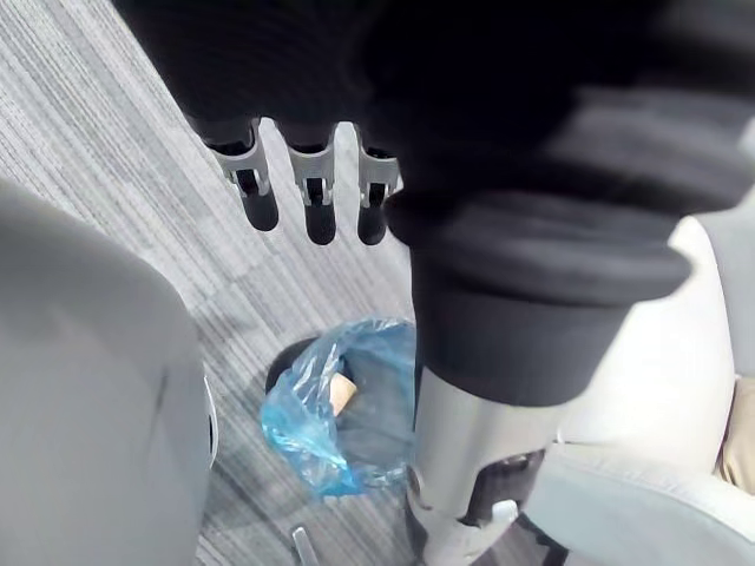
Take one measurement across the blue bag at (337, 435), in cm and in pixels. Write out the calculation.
Real size ≈ 18.4 cm
Edge pixels: (337, 328), (337, 495)
Apparent size = 495 - 328 = 167 px
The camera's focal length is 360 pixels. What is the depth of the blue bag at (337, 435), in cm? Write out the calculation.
Distance from the camera = focal length × real size / apparent size = 360 × 18.4 / 167 = 39.7 cm
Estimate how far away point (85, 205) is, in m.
0.475
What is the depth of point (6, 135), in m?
0.436
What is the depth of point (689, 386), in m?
0.583
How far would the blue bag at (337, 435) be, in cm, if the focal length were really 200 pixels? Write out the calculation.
Distance from the camera = focal length × real size / apparent size = 200 × 18.4 / 167 = 22.0 cm
